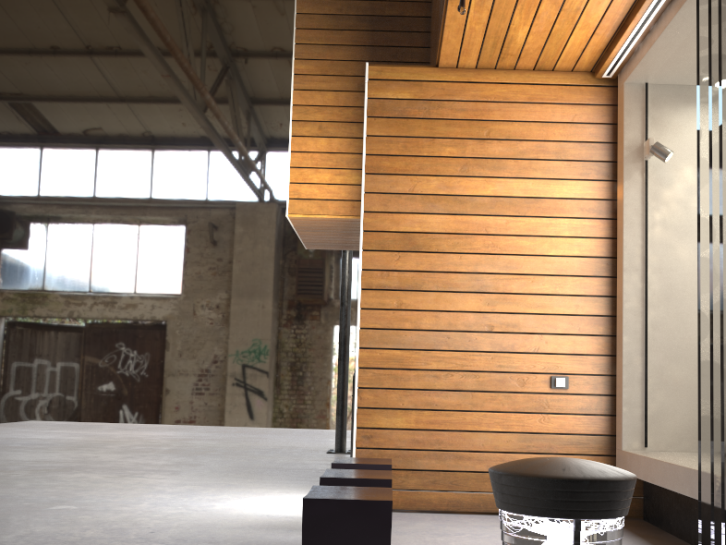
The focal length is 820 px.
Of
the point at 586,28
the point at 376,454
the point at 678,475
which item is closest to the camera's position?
the point at 678,475

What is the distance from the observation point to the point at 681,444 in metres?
5.18

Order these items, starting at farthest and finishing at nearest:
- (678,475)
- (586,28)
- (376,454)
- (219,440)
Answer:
1. (219,440)
2. (376,454)
3. (586,28)
4. (678,475)

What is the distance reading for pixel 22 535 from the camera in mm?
4259

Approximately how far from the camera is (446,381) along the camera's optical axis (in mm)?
5469

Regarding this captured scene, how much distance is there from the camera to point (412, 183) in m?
5.67

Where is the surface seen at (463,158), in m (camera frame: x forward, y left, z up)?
(5.68, -0.69, 0.79)

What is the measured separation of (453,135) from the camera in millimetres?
5708

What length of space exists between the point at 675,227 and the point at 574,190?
2.33 feet

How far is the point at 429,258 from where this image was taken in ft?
18.3

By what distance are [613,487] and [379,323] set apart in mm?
4178

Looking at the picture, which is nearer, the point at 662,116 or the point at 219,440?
the point at 662,116

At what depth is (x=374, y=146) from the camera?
571 centimetres

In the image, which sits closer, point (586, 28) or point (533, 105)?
point (586, 28)

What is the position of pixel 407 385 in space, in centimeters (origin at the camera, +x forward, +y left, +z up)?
(547, -30, -76)

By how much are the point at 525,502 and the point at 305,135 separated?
230 inches

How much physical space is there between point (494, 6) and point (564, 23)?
0.50 metres

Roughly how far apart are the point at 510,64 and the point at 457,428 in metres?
2.51

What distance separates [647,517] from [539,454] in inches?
31.3

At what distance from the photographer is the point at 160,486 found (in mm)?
6429

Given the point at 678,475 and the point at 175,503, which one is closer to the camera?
the point at 678,475

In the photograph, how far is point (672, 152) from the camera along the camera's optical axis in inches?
206

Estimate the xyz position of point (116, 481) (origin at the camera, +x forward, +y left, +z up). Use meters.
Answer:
(6.65, 2.00, -1.71)
